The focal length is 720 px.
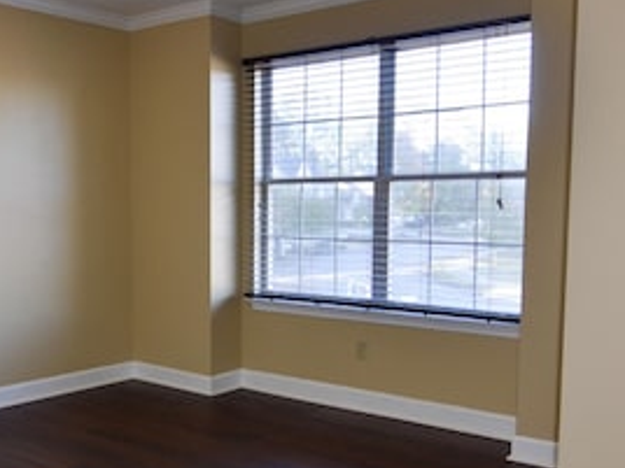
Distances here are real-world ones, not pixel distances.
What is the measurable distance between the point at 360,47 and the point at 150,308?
2.43 m

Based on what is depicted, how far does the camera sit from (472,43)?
13.5 ft

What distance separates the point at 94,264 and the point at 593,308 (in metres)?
4.03

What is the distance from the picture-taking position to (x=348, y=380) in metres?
4.69

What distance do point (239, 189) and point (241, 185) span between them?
4cm

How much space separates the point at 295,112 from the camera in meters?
4.92

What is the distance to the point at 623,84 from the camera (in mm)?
1933

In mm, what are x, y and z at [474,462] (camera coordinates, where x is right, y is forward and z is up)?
(850, 3724, -1206)

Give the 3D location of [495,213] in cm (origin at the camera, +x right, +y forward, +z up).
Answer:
(102, 404, 11)

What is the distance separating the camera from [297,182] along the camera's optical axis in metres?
4.91

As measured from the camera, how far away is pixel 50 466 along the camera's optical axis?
3.60 metres

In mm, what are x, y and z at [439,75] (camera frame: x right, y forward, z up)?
(735, 4254, 909)

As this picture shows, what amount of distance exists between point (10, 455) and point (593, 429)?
3.06 metres

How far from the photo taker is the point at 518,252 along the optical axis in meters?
3.97

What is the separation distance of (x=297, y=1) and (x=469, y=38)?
1291 mm

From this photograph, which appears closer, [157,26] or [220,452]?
[220,452]

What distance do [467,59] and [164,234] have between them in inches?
97.3

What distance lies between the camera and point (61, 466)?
3607 mm

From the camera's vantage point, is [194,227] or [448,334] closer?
[448,334]

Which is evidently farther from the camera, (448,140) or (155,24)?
(155,24)

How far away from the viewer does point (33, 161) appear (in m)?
4.85
